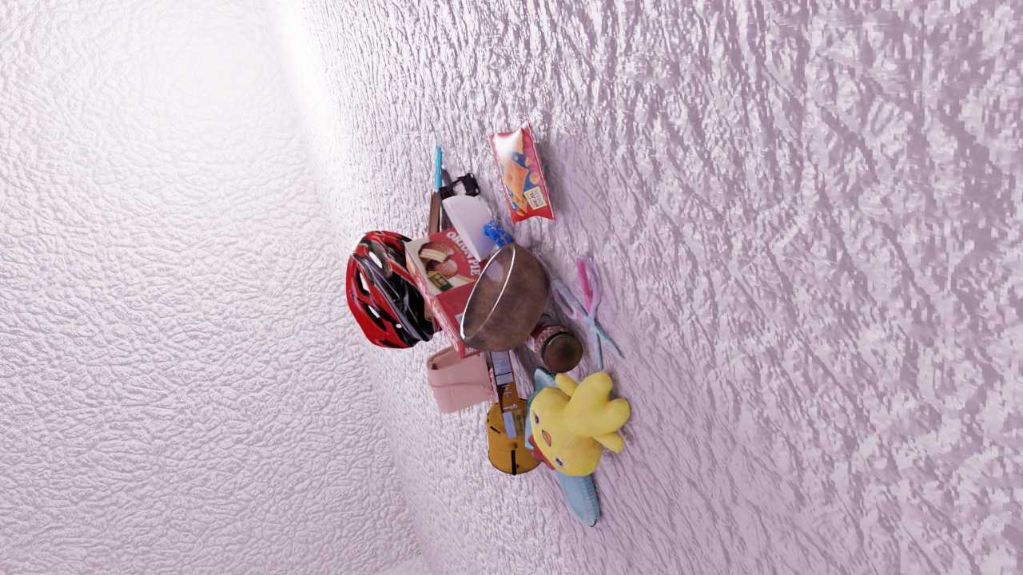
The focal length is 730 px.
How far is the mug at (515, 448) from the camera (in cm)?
127.7
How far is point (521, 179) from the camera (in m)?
0.954
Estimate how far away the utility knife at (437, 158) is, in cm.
133.4
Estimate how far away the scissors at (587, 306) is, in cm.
96.8
